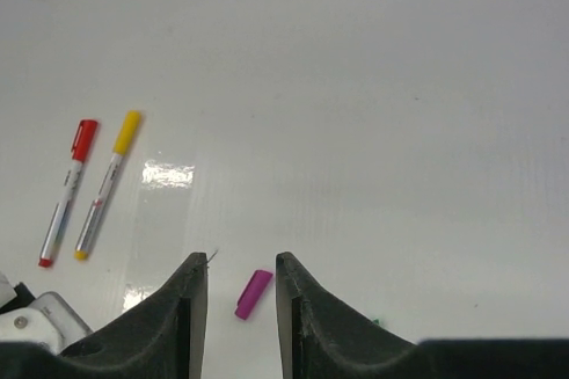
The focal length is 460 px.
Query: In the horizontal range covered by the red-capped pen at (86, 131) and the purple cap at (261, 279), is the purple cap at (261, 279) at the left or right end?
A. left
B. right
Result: B.
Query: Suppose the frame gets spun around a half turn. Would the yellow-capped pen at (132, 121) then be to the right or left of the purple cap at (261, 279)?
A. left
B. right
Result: B.
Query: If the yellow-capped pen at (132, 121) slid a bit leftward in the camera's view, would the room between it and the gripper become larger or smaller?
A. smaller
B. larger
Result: B.
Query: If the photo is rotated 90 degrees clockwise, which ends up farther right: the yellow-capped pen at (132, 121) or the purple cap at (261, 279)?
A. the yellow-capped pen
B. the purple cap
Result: A.
